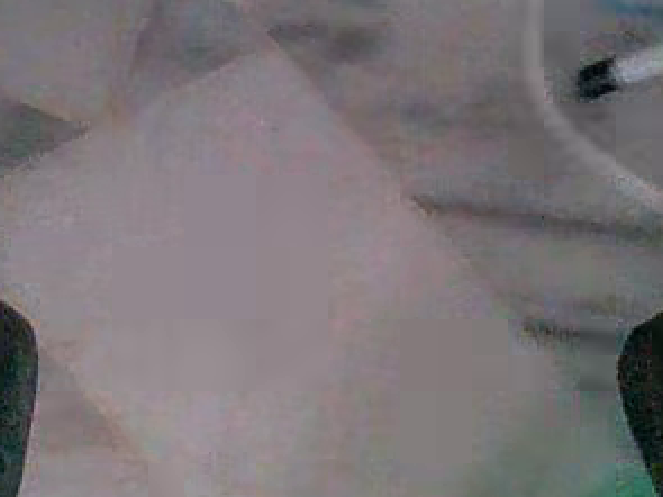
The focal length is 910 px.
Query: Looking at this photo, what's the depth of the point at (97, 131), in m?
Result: The point at (97, 131) appears at a camera distance of 0.694 metres.
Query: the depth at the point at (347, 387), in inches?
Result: In camera coordinates, the point at (347, 387) has a depth of 27.1 inches.
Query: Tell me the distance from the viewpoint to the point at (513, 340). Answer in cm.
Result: In this image, the depth of the point at (513, 340) is roughly 72.1 centimetres.
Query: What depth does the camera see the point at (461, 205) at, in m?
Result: The point at (461, 205) has a depth from the camera of 0.736 metres.
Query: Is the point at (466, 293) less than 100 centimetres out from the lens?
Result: Yes
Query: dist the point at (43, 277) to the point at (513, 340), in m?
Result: Going straight from the point at (43, 277) to the point at (513, 340) covers 0.363 metres.
